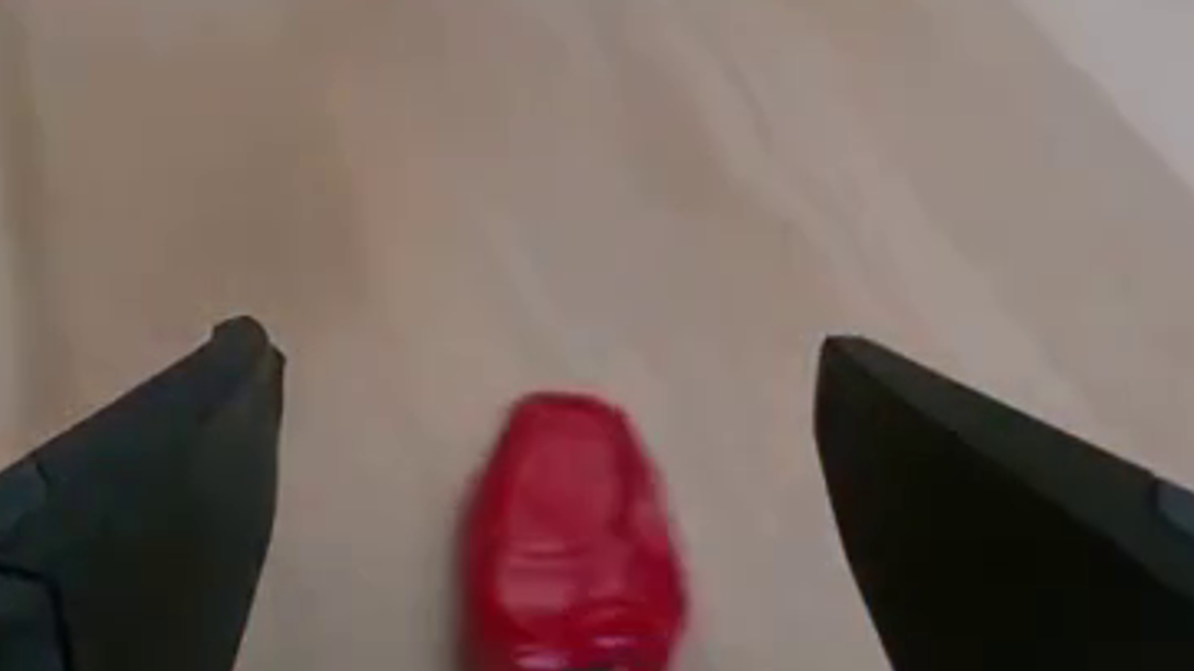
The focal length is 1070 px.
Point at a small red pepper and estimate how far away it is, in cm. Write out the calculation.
Location: (577, 606)
Opposite edges: (466, 558), (673, 548)
Apparent span = sqrt((673 - 466)^2 + (558 - 548)^2) = 207 px
True span ≈ 2.4 cm
Depth = focal length * true span / apparent span = 1070 * 2.4 / 207 = 12.4 cm
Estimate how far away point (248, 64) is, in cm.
19.4
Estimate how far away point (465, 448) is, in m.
0.15
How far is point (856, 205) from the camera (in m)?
0.18
